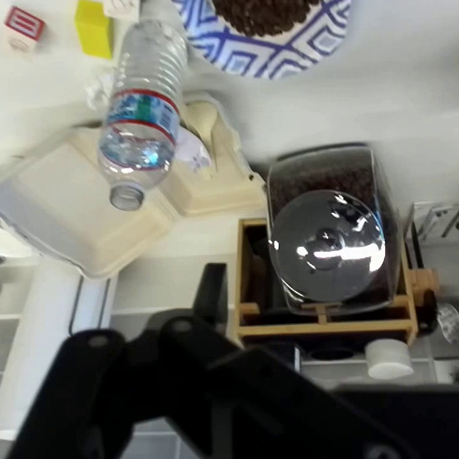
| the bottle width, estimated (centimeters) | 5.7 |
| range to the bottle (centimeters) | 37.4 |
